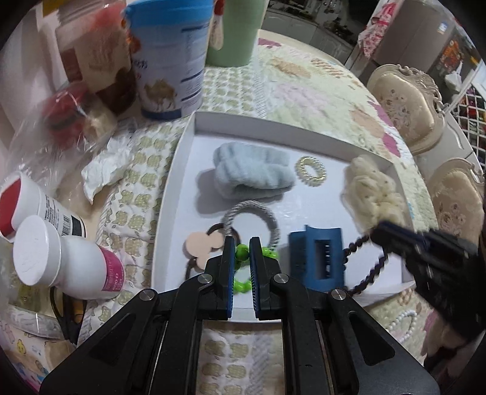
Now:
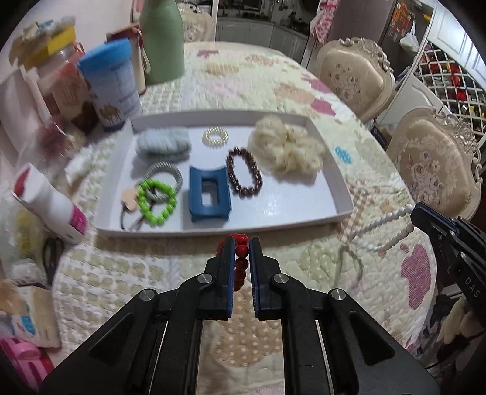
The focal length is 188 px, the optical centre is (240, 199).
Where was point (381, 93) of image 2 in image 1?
[429, 133]
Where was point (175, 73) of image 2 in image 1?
[244, 58]
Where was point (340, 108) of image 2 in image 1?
[403, 148]
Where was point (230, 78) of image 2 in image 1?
[305, 84]
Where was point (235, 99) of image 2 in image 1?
[317, 115]
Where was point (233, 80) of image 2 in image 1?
[309, 87]
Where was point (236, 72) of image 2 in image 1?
[308, 77]
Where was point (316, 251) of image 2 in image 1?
[383, 313]
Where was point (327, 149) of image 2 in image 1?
[407, 208]
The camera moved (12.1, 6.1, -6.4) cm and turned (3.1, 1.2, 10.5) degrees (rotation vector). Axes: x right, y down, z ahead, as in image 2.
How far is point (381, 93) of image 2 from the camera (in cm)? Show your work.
Same point in image 1: (429, 133)
Lens distortion: too large to triangulate
Depth by eye: about 52.6 cm
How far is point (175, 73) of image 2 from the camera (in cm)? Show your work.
Same point in image 1: (244, 58)
Lens distortion: too large to triangulate
Depth by eye: about 40.3 cm
